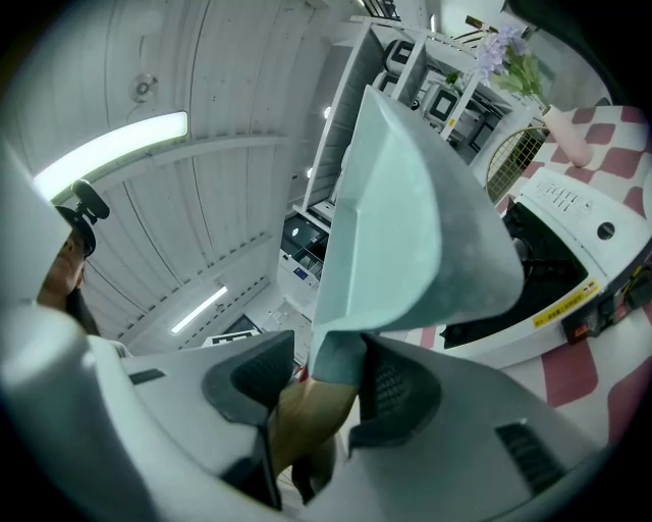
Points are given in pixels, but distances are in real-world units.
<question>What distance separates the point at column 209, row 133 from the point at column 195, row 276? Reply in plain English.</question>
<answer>The distance is about 211 cm.</answer>
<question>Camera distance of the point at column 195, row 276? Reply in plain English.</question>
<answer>About 210 cm from the camera.</answer>
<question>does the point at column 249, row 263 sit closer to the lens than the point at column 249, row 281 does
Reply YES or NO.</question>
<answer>YES</answer>
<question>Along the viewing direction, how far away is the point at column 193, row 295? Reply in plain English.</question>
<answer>It's 221 cm away.</answer>
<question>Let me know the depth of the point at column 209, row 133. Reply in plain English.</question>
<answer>I'd estimate 108 cm.</answer>
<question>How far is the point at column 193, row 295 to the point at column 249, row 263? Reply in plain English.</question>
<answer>The distance is about 133 cm.</answer>
